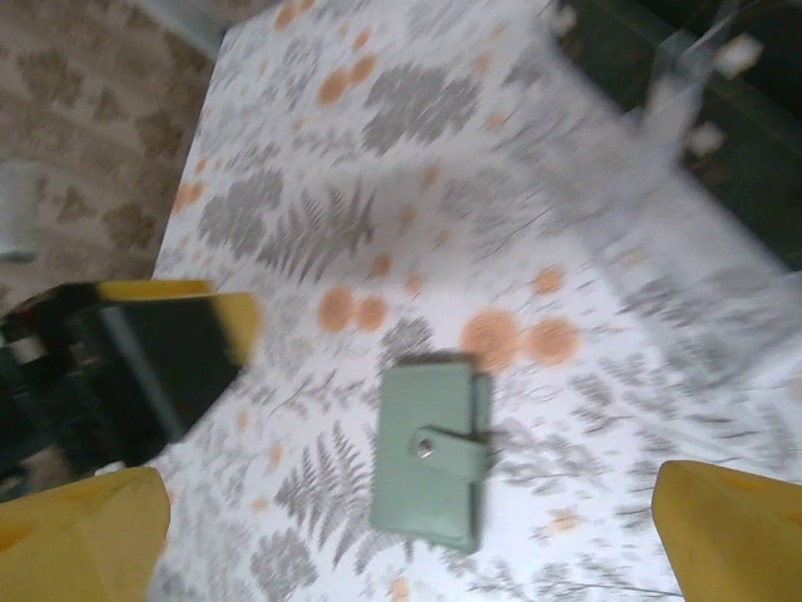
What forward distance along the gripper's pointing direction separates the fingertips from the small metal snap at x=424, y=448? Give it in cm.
16.6 cm.
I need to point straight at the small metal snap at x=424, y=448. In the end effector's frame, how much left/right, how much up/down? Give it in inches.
Go 0.5 in right and 5.5 in down.
